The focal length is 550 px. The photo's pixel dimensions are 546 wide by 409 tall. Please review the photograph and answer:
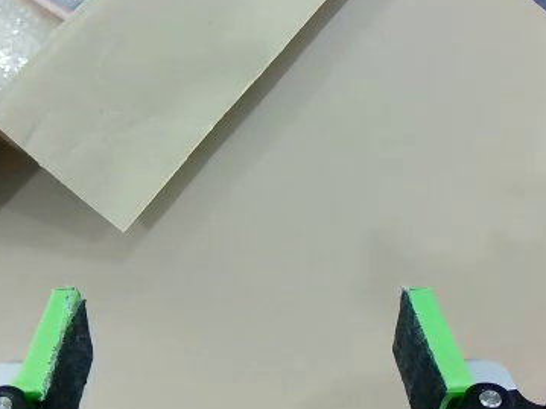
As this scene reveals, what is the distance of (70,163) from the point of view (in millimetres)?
352

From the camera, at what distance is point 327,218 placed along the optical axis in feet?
1.363

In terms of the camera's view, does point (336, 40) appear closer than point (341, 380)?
No

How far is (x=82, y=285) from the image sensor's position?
15.78 inches

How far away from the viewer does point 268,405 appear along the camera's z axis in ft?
1.287

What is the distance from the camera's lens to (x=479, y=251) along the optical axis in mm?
415

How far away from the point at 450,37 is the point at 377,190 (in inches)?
6.09

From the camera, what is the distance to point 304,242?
0.412m

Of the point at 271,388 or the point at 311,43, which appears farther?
the point at 311,43

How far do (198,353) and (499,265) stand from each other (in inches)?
9.61

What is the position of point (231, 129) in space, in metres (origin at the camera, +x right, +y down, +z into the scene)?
(-0.032, -0.058, 0.424)

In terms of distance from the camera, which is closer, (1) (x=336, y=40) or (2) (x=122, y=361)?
(2) (x=122, y=361)

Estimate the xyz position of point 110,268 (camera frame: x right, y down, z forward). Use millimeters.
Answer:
(-123, 49, 404)

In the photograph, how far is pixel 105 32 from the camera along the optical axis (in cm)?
34.3

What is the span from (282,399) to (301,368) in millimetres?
27

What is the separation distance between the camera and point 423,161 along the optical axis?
1.395 ft

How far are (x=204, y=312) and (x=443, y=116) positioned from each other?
9.66 inches

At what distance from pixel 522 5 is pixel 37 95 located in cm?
42.4

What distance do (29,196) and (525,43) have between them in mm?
448

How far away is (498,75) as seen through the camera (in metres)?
0.441

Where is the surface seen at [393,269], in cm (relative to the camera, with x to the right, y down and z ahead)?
(9.1, 5.0, 41.1)
